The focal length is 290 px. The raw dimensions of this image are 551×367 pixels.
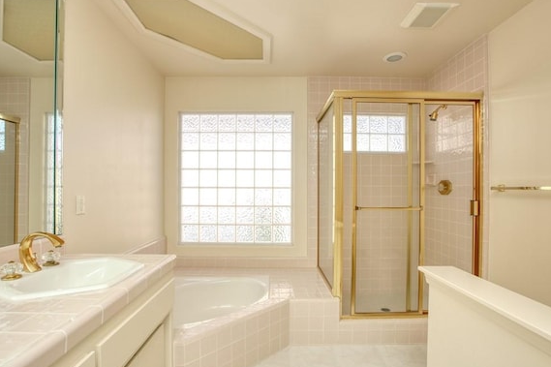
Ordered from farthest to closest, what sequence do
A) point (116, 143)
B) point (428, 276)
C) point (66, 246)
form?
point (116, 143) > point (66, 246) > point (428, 276)

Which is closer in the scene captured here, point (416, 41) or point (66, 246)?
point (66, 246)

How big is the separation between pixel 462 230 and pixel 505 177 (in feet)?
1.79

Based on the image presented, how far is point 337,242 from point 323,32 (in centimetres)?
157

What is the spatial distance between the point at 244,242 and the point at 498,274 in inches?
85.2

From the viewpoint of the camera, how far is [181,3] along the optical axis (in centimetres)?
176

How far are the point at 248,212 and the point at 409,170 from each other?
1.62 metres

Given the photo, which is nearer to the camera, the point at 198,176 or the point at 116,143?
the point at 116,143

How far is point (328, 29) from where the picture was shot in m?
2.07

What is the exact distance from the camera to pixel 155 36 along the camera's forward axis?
7.02ft

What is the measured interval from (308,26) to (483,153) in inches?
63.3

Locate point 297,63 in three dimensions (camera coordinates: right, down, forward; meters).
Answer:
(0.21, -1.11, 2.65)

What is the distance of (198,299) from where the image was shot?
8.19ft

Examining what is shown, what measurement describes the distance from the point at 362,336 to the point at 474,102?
6.46ft

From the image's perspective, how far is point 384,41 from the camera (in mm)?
2228

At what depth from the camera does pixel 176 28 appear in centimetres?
204

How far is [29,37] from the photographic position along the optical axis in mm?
1269

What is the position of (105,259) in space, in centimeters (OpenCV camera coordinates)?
(-79, 35, 132)

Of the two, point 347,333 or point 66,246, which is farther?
point 347,333

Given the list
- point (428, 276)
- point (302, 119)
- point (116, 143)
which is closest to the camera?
point (428, 276)

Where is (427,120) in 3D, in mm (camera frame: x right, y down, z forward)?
(1184, -490, 2216)

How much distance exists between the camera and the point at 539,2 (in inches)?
67.2

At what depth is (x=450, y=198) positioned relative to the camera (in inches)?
95.3
